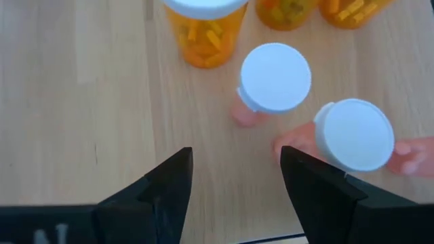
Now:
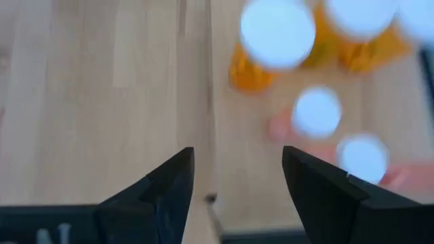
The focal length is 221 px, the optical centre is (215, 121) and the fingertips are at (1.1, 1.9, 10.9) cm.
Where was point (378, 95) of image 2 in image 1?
[378, 52]
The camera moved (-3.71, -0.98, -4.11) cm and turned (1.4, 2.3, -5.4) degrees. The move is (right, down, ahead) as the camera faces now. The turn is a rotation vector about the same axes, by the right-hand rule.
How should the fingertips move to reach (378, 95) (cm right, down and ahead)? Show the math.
Same point in image 1: (378, 52)
Lens distortion: small
With the camera's turn undone = (378, 52) rotated by (-1.4, -2.3, 5.4) degrees = (369, 74)
Disparity in y = 74 - 95 = -21 px
Pixels from centre = 74 - 121 = -47 px
Depth = (focal length * move down - pixels from centre * move ahead) / disparity = (221 * (-0.98) - (-47) * (-4.11)) / (-21) = (-216.58 - 193.17) / (-21) = -409.75 / (-21) = 19.5 cm
Right of the camera: about 14.6 cm
Down from the camera: about -2.3 cm
From the fingertips = (right, down, depth) - fingertips = (14.6, -2.3, 19.5) - (1.1, 1.9, 10.9) = (13.5, -4.2, 8.6) cm
Between the fingers? no
